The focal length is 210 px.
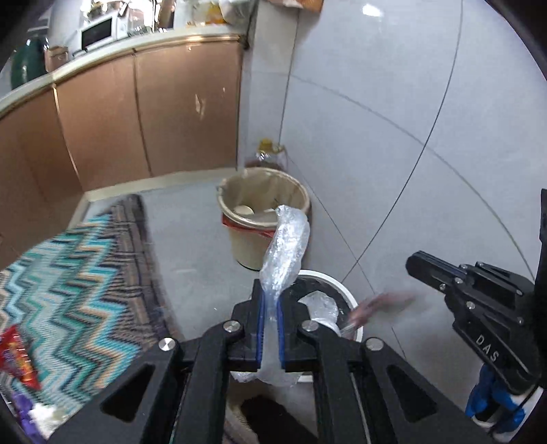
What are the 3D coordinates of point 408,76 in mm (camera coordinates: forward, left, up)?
(215, -224, 250)

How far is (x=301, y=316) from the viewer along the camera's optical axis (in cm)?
8.8

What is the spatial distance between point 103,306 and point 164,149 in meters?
0.90

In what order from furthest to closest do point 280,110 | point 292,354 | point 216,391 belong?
point 280,110 > point 292,354 > point 216,391

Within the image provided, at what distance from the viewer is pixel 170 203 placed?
94.7cm

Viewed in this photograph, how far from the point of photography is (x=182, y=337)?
170mm

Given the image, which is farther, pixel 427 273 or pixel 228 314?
pixel 228 314

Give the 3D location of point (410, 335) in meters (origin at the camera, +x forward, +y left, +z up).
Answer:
(0.299, -0.268, -0.203)

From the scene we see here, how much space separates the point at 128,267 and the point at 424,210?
0.41 metres

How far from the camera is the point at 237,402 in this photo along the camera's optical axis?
0.40 m

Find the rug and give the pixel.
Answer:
(68,283)

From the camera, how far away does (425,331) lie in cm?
26.5

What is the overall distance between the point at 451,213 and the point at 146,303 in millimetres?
394

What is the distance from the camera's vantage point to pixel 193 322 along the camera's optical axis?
594 millimetres

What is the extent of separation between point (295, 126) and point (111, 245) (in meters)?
0.65

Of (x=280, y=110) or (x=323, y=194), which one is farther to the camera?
(x=280, y=110)

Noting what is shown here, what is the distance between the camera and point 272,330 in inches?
4.25

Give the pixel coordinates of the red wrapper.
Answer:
[15,359]

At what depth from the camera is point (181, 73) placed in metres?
0.62
